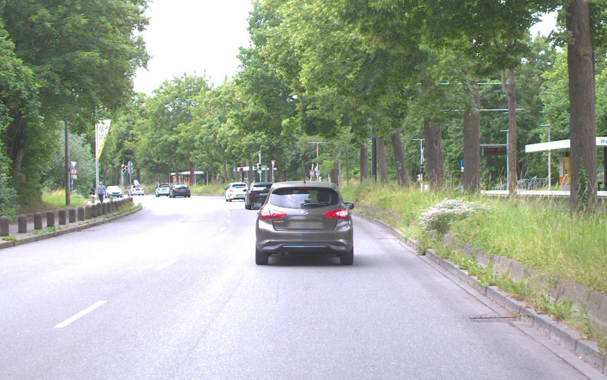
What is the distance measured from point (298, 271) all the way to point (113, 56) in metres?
33.7

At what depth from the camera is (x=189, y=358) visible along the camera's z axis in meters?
11.5

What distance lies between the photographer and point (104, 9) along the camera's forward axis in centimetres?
5391

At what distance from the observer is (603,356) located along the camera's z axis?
10803mm

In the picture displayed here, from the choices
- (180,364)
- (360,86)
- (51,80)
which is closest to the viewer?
(180,364)

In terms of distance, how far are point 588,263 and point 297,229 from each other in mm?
9069

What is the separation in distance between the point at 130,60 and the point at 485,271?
3684 cm

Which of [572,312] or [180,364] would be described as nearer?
[180,364]

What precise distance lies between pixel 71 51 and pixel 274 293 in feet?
130

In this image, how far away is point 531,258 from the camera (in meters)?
17.8

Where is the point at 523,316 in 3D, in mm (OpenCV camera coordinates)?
(2342, 1338, 13956)

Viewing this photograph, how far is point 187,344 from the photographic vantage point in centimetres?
1246

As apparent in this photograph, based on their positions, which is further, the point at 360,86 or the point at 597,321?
the point at 360,86

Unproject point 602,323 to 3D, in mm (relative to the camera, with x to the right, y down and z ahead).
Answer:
(2620, 1160, 11486)

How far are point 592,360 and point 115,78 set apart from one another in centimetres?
4700

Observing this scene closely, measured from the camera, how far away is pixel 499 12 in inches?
1033

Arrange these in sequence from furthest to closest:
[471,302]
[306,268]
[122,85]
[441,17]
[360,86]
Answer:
[122,85]
[360,86]
[441,17]
[306,268]
[471,302]

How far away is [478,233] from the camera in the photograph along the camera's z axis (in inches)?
945

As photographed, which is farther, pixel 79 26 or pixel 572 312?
pixel 79 26

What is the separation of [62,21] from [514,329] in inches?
1631

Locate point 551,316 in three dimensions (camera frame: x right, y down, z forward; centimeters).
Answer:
(259, 131, 1367)

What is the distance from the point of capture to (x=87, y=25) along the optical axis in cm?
5255

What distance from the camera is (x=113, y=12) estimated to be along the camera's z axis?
53.8 m
